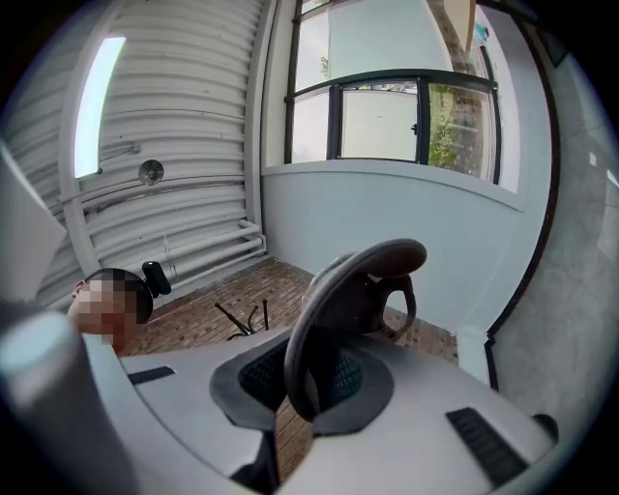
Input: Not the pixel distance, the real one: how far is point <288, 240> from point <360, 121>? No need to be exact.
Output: 1447 millimeters
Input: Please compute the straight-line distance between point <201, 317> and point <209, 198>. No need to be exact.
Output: 1242 millimeters
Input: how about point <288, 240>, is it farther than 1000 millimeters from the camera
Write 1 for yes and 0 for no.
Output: 1
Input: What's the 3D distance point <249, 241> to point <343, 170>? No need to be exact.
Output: 1218 millimeters
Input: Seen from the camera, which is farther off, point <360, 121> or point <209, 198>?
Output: point <209, 198>
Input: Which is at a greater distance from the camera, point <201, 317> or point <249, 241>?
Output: point <249, 241>
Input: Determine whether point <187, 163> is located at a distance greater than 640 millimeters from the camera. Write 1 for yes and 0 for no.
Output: 1
